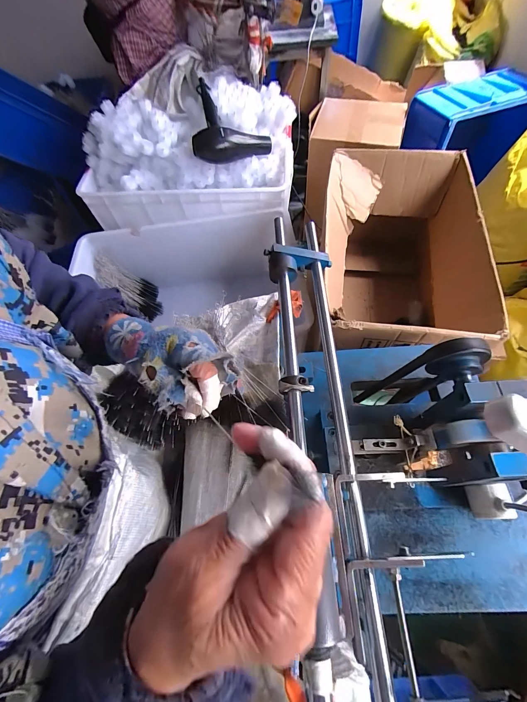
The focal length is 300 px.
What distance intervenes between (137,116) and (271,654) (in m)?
1.168

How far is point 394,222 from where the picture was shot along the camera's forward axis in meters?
0.865

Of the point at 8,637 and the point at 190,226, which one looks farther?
the point at 190,226

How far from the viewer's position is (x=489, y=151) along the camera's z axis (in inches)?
40.96

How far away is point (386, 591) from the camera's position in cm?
33.4

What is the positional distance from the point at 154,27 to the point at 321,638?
1599mm

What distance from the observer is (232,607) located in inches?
4.57

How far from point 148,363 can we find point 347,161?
0.770m

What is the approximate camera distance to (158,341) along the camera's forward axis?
0.262 m

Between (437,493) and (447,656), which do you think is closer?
(437,493)

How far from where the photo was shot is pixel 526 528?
0.349 m

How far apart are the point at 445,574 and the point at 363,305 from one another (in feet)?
2.342

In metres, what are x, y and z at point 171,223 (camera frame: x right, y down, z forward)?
(-0.266, -0.367, 0.867)

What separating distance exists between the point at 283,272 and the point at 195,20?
1287 mm

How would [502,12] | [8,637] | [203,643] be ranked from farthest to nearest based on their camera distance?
[502,12] → [8,637] → [203,643]

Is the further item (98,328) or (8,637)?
(98,328)

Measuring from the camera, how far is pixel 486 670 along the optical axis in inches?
28.65

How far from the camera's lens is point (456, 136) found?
0.985 meters

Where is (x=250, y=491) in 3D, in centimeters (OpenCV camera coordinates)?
(-0.6, 6.0, 12.8)

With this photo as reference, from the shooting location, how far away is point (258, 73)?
105.0 centimetres

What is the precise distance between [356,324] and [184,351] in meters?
0.359

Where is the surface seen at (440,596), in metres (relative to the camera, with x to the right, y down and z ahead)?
(0.195, 0.270, 0.331)

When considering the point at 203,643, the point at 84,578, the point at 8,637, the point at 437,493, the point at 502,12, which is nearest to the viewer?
the point at 203,643
